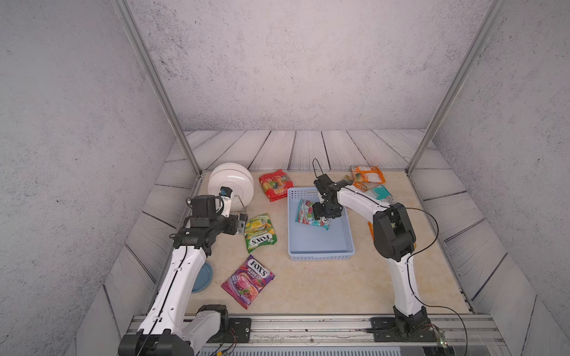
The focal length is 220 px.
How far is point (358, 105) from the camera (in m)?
0.98
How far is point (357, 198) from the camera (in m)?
0.68
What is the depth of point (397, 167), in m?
1.27
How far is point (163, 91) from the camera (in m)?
0.91
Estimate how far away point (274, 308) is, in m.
0.80
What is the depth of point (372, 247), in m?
0.94
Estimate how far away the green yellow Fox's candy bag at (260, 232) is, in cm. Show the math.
True size ≈ 12.9 cm
Endpoints: (245, 236), (274, 227)
Size in pixels = √((274 - 245)² + (236 - 227)²) = 30 px
Depth = focal length · true size / size in pixels = 220 · 12.9 / 30 = 94.6 cm
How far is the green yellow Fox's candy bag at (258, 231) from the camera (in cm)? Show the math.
True size ≈ 14.5 cm
Endpoints: (253, 216), (263, 246)
Size in pixels = √((263 - 253)² + (246 - 216)²) = 32 px
Depth = focal length · true size / size in pixels = 220 · 14.5 / 32 = 99.7 cm
